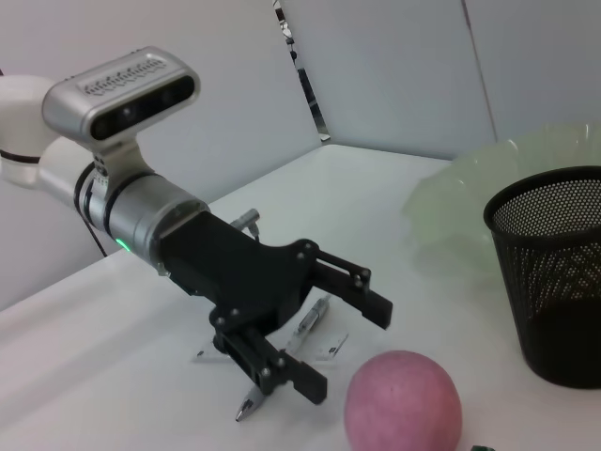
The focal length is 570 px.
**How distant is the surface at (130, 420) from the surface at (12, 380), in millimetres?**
~216mm

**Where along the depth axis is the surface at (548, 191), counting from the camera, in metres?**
Close to 0.354m.

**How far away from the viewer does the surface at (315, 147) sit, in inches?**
I'd say 38.9in.

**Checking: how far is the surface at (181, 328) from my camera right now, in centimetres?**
Around 56.4cm.

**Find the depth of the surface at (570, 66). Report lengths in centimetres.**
The surface at (570, 66) sits about 51.1cm away.

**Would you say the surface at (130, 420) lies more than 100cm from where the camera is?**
no

